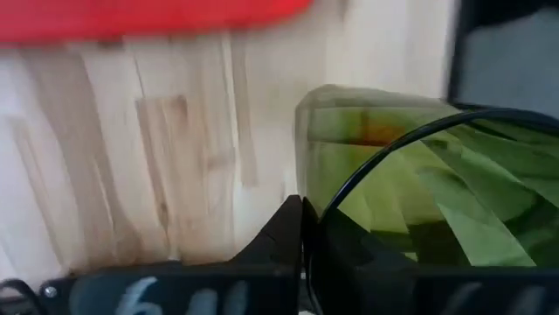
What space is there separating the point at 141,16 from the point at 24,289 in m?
0.297

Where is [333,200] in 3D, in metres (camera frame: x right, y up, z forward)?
(0.015, -0.012, 0.084)

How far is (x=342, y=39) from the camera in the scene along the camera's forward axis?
286 mm

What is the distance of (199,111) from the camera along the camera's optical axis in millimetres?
278

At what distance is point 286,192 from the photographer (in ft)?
1.077

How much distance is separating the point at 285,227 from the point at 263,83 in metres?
0.228

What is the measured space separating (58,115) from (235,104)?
15.7 centimetres

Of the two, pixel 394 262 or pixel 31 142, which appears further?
pixel 31 142

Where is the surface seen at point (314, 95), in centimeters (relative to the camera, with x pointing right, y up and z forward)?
(3.5, 6.7, 29.8)

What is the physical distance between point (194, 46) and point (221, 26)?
0.032m

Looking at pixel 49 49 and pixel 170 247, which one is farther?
pixel 170 247

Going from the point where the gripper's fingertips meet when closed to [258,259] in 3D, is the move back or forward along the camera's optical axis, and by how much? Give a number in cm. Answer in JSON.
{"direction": "back", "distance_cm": 5.0}

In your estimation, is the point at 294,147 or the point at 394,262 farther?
the point at 294,147

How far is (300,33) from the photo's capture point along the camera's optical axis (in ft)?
0.895

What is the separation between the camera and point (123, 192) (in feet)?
0.931

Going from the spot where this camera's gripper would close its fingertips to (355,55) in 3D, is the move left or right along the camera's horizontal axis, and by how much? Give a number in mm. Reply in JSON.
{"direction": "right", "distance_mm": 67}

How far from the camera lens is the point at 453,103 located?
334mm

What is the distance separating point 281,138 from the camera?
306mm

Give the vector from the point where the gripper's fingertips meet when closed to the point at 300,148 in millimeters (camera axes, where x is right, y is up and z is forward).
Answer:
(12, 32, 205)

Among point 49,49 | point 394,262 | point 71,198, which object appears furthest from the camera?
point 71,198

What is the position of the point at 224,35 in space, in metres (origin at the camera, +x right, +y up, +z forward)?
(-0.053, 0.114, 0.258)

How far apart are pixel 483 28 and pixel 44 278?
547 millimetres

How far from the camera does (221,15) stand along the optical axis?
24.1 cm

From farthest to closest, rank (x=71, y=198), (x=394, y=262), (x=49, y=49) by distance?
(x=71, y=198) > (x=49, y=49) > (x=394, y=262)

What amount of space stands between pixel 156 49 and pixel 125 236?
194 mm

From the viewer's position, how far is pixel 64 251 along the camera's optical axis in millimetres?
289

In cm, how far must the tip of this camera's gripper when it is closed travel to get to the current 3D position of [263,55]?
20.4
